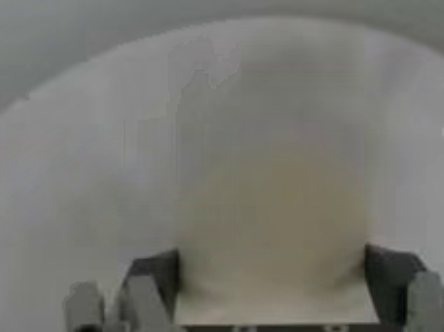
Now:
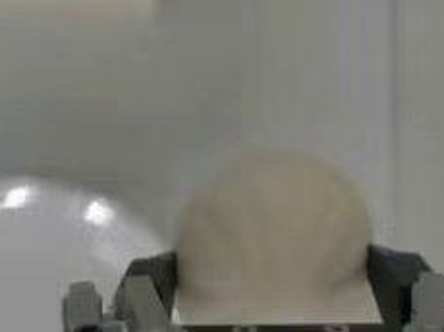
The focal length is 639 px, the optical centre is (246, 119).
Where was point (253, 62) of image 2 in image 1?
out of view
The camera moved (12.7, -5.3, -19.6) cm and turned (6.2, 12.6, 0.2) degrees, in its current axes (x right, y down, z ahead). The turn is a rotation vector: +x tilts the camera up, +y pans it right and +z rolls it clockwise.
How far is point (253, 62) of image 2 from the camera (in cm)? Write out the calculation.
Match in image 1: out of view, so can't triangulate
Estimated depth: about 54.1 cm
